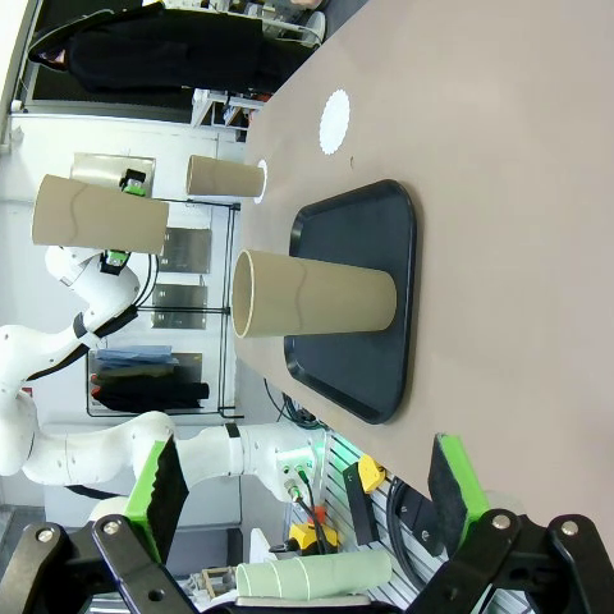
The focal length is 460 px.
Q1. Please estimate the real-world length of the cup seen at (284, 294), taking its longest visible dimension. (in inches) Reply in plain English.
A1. The maximum extent of the cup seen at (284, 294) is roughly 6.7 inches.

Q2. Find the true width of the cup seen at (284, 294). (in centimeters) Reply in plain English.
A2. The estimated width of the cup seen at (284, 294) is 7.1 centimeters.

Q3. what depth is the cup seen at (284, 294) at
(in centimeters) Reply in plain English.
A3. From where the picture was taken, the cup seen at (284, 294) is about 42.1 centimeters away.

